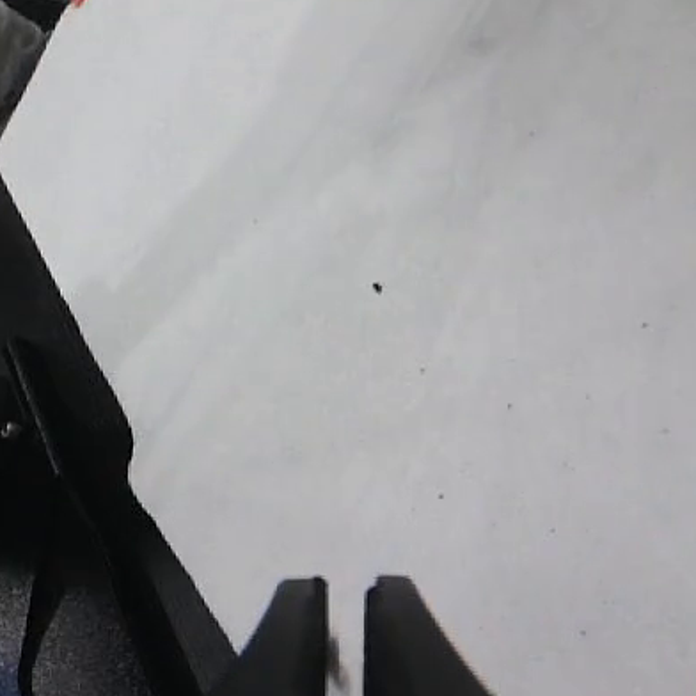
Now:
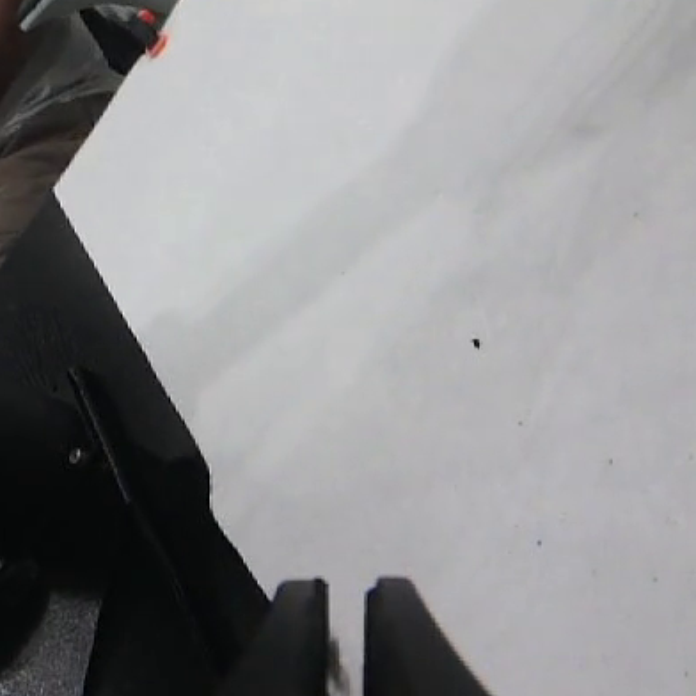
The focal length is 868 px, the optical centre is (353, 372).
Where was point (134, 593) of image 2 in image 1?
[64, 568]
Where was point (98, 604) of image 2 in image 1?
[32, 577]
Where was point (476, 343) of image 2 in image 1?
[377, 288]
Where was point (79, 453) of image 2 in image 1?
[10, 427]
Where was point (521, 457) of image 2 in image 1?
[422, 406]
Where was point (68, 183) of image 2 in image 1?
[4, 144]
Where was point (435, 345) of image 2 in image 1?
[341, 291]
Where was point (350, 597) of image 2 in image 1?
[263, 563]
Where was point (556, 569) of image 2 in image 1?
[455, 524]
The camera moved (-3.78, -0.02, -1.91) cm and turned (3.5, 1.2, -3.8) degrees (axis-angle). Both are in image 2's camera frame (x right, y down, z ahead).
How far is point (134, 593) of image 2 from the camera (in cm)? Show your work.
Same point in image 1: (64, 568)
Lens distortion: small
With the camera's turn undone = (64, 568) rotated by (-3.5, -1.2, 3.8) degrees = (25, 605)
Disparity in x = 25 - 134 = -109 px
Pixels from centre = 25 - 353 = -328 px
Depth = (focal length * move right - pixels from centre * move ahead) / disparity = (868 * (-3.78) - (-328) * (-1.91)) / (-109) = (-3281.04 - 626.48) / (-109) = -3907.52 / (-109) = 35.8 cm
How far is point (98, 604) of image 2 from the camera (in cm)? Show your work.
Same point in image 1: (32, 577)
Lens distortion: small
With the camera's turn undone = (32, 577) rotated by (-3.5, -1.2, 3.8) degrees = (-9, 613)
Disparity in x = -9 - 98 = -107 px
Pixels from centre = -9 - 353 = -362 px
Depth = (focal length * move right - pixels from centre * move ahead) / disparity = (868 * (-3.78) - (-362) * (-1.91)) / (-107) = (-3281.04 - 691.42) / (-107) = -3972.46 / (-107) = 37.1 cm
